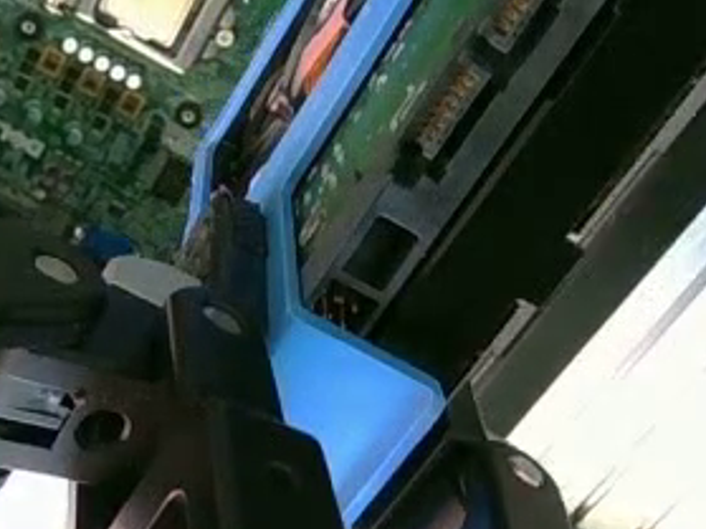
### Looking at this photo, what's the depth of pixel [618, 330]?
~515 millimeters

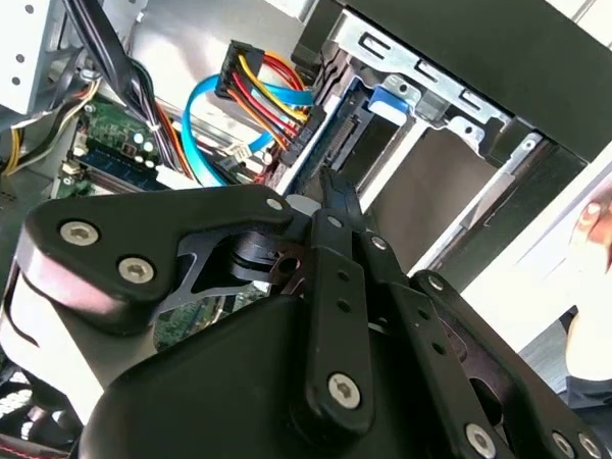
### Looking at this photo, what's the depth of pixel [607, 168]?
~357 millimeters

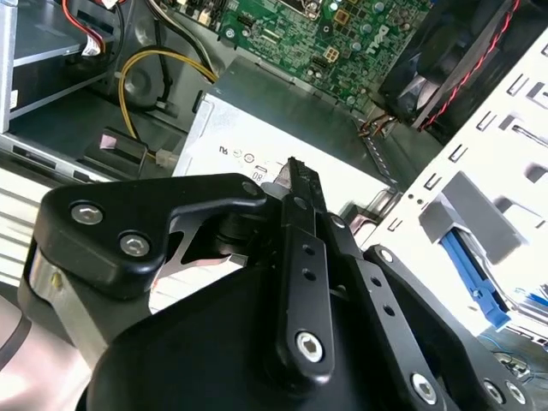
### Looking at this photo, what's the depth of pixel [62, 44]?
~248 millimeters

